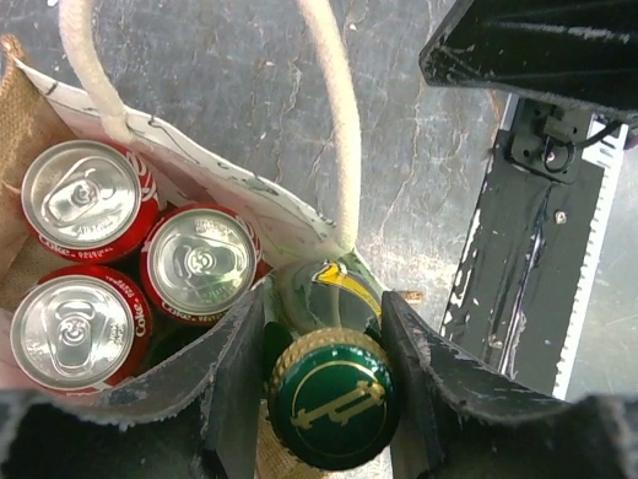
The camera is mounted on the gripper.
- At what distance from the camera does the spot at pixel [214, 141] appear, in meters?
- ~0.37 meters
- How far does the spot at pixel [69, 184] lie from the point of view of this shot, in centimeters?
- ~23 centimeters
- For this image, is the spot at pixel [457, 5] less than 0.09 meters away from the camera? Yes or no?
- no
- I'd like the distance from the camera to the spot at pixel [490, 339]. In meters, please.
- ~0.40 meters
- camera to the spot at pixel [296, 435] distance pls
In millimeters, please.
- ~102 millimeters
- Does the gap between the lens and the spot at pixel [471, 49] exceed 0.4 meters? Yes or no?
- no
